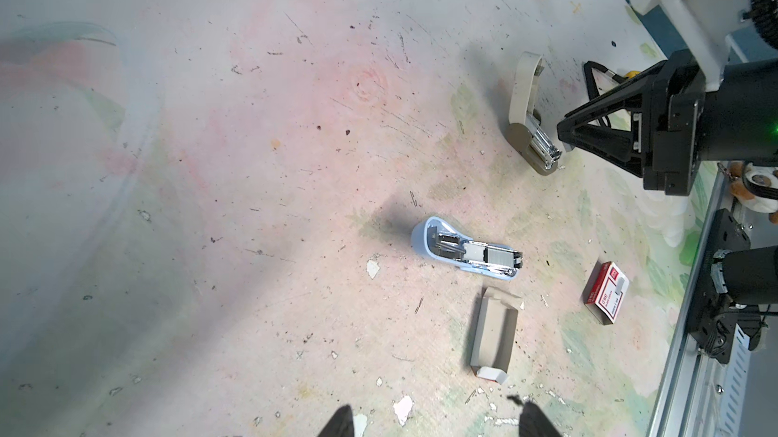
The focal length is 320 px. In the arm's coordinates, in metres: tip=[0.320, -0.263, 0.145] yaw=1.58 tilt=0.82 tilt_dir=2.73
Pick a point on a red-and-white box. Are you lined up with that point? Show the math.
Red-and-white box: pixel (605, 298)
Going straight down, the gripper lands at: (349, 369)
Error right in the picture ≈ 0.238 m
Error up in the picture ≈ 0.050 m
Picture right, in the arm's axes = (cos(yaw), sin(yaw)) = (cos(1.58), sin(1.58)) = (-0.009, 1.000)
Picture up, in the arm's axes = (-sin(yaw), cos(yaw)) = (-1.000, -0.009)
Move = error right × picture right + error up × picture up = 0.238 × (-0.009, 1.000) + 0.050 × (-1.000, -0.009) = (-0.052, 0.238) m
New position = tip + move = (0.320, -0.263) + (-0.052, 0.238) = (0.268, -0.025) m
Length of the move = √((-0.052)² + 0.238²) = 0.244 m
Lined up (within 0.02 m)? 0.244 ≥ 0.02, so no
